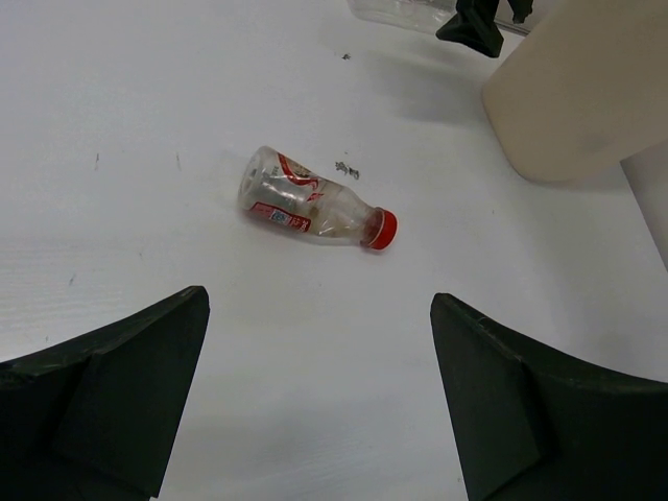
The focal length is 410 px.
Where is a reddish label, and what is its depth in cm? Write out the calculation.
Position in the image: (267, 211)
Edges: (254, 206), (308, 227)
Size in the image = √((308 - 254)² + (227 - 206)²) = 58 px
Real size ≈ 5.2 cm
Distance from the camera = focal length · real size / size in the image = 410 · 5.2 / 58 = 36.8 cm
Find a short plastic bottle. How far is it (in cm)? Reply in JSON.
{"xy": [282, 192], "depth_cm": 33.8}
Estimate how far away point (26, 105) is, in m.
0.33
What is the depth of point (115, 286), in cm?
30.8
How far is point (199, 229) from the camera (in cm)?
35.1
